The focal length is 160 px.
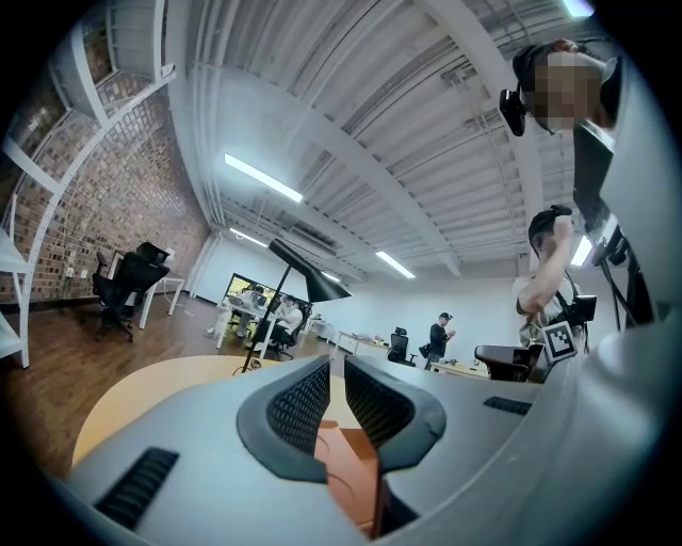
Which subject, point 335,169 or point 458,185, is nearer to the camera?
point 458,185

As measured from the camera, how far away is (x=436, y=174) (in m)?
1.625

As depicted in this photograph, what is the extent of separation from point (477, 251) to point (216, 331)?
5.076 meters

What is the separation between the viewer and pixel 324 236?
12.594 ft

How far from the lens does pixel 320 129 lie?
133.9 centimetres

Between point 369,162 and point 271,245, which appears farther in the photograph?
point 369,162

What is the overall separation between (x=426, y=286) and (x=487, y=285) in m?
1.368

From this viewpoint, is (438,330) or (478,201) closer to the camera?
(478,201)

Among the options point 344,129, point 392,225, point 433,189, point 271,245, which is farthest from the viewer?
point 392,225

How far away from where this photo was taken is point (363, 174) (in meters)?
1.652

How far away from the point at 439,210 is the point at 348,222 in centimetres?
167.1

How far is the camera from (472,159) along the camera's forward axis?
4.107 feet

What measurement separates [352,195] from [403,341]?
119.54 inches

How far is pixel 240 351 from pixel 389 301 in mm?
3592

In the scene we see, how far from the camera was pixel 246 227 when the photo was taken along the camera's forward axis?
4.037 m

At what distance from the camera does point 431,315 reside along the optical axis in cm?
327.5

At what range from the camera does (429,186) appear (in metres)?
1.811

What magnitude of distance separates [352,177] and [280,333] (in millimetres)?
2725

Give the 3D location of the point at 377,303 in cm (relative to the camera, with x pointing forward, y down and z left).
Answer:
(445.6, 97.3, -106.1)

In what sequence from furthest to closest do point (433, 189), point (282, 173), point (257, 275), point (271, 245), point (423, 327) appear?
1. point (257, 275)
2. point (423, 327)
3. point (282, 173)
4. point (433, 189)
5. point (271, 245)

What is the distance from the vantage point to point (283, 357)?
2.557m

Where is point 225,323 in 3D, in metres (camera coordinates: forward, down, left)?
(1.980, 0.790, 1.668)

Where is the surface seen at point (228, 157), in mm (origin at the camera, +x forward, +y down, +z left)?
(1462, -1341, 1337)
